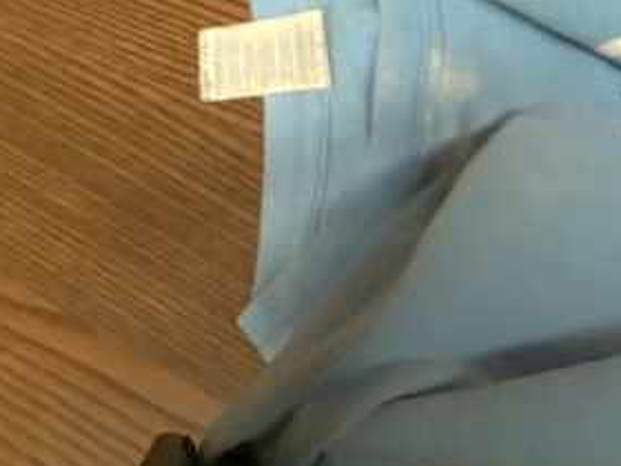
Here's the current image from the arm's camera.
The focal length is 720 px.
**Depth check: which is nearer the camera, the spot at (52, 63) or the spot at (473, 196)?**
spot at (473, 196)

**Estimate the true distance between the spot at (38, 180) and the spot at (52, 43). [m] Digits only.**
0.055

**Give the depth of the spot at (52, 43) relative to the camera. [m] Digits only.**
0.273

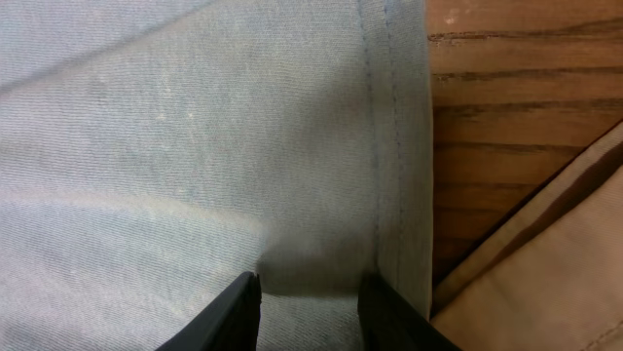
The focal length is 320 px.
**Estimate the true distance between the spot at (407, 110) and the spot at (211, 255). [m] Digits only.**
0.078

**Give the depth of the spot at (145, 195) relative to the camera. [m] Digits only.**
0.110

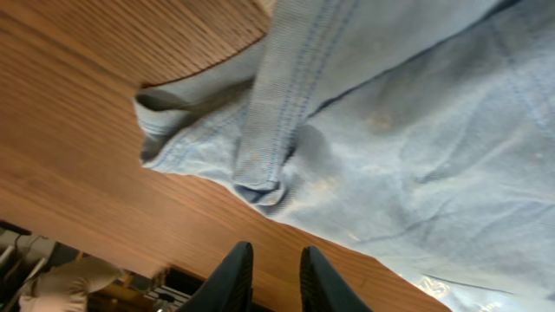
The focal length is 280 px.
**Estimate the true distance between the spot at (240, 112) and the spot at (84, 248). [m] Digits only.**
0.283

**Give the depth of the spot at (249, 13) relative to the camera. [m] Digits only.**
0.112

